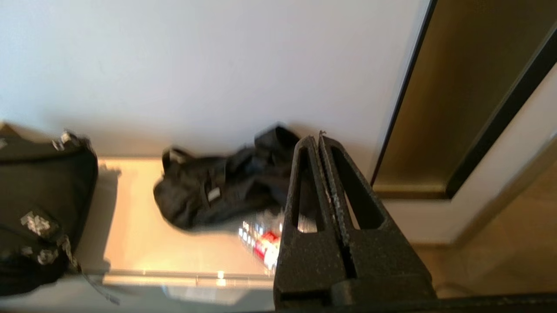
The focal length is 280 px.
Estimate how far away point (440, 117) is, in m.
0.720
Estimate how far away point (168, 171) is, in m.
0.723
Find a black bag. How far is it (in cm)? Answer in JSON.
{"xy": [49, 171], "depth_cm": 62.5}
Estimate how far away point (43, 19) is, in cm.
55.3
